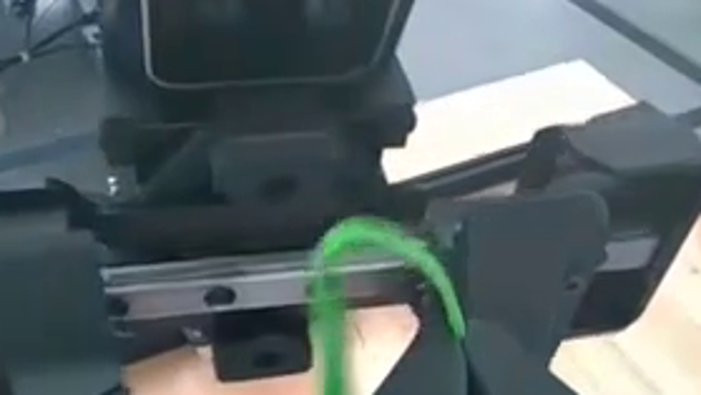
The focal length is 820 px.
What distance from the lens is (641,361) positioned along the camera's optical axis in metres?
0.533

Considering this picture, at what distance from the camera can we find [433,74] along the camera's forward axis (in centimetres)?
257.7

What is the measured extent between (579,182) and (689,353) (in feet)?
1.409

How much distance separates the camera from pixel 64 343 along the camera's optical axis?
130mm

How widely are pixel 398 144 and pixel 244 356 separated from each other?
56 mm

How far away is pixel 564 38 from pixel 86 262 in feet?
9.042

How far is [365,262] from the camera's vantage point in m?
0.160

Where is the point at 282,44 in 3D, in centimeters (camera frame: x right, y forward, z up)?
(-1.2, 14.6, 2.7)

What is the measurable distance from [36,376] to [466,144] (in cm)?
60.8

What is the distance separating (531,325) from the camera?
0.144 m

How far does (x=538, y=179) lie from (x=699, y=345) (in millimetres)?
427

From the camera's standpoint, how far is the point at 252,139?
154 millimetres

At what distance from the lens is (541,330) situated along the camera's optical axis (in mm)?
144

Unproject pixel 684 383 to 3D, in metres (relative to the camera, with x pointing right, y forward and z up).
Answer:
(0.216, 0.516, -0.120)

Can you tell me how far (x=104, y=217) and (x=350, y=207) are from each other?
1.86 inches

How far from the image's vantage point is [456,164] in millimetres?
671

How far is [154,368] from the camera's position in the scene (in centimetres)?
54.6

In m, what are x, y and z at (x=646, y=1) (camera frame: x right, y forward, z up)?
(1.043, 2.890, 0.686)
